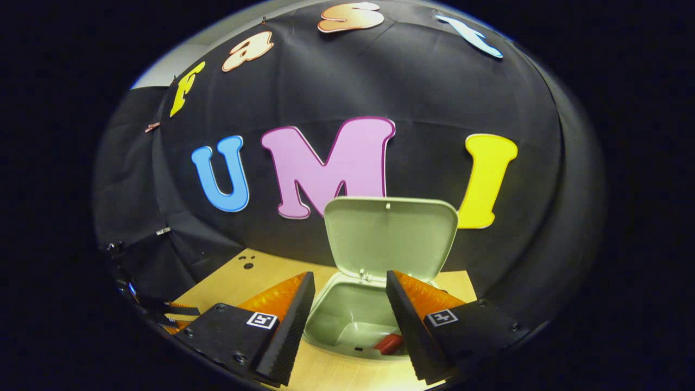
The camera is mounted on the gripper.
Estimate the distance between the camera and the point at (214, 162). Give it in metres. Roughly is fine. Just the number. 0.48
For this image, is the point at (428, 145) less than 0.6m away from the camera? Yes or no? yes
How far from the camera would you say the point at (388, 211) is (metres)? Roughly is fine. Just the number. 0.21
